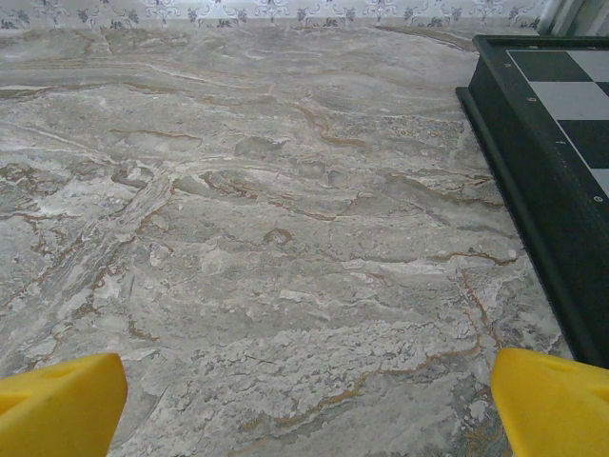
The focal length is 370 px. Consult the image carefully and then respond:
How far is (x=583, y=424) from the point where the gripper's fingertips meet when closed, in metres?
0.06

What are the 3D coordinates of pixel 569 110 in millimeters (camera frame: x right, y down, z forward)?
(146, -65, 204)

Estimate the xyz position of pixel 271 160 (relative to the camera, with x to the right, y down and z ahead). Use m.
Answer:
(-0.022, -0.044, 0.241)

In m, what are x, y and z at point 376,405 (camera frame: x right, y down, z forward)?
(0.028, 0.070, 0.148)

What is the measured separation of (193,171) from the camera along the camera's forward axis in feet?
0.77

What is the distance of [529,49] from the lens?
25.1cm

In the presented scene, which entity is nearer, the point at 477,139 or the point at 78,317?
the point at 78,317

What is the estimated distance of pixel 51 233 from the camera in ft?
0.66

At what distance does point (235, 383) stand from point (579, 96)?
242 millimetres

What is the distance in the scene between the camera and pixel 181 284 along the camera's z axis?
0.598ft

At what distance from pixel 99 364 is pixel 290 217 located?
137 millimetres

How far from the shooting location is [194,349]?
161mm

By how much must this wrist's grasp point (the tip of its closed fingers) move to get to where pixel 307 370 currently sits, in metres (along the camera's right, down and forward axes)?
(0.000, 0.024, 0.063)

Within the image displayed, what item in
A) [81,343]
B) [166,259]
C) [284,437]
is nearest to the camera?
[284,437]

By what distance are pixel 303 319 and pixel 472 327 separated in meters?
0.08

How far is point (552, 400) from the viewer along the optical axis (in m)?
0.07

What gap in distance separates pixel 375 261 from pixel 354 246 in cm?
1.4

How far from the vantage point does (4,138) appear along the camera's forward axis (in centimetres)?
25.4

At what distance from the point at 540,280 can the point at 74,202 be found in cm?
25.8

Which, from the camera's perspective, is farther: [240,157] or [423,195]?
[240,157]

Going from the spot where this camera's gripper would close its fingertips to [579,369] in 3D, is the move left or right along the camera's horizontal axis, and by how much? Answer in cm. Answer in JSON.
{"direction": "right", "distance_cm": 5.6}

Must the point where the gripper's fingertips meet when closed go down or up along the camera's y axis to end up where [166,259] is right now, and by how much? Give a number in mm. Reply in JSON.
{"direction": "up", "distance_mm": 20}

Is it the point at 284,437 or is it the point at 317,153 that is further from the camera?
the point at 317,153

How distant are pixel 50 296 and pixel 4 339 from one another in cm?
2.4

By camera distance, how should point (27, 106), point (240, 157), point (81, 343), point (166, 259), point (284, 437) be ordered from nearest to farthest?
point (284, 437)
point (81, 343)
point (166, 259)
point (240, 157)
point (27, 106)

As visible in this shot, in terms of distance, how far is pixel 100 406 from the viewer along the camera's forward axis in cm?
8.4

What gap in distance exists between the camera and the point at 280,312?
17.3 centimetres
